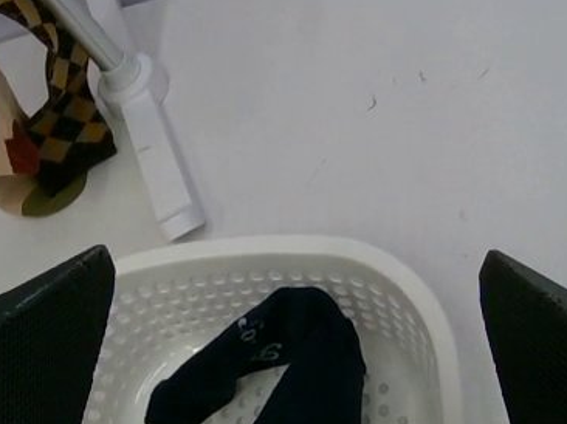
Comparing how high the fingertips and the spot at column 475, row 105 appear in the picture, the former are lower.
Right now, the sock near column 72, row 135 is 17 in from the gripper tips.
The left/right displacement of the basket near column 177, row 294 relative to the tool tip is 3 in left.
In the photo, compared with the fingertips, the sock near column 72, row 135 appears higher.
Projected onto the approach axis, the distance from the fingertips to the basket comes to 4 in.
